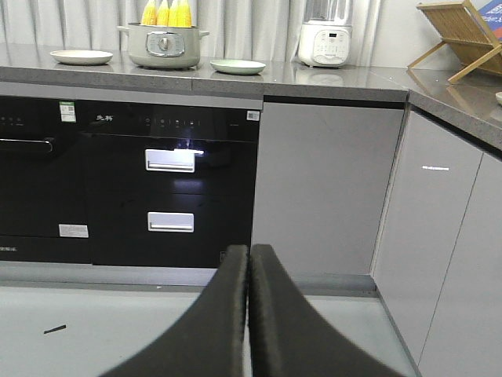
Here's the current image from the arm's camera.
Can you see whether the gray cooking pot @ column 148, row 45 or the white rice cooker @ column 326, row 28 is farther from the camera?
The white rice cooker
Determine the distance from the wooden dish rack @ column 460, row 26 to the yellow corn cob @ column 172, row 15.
1.050 meters
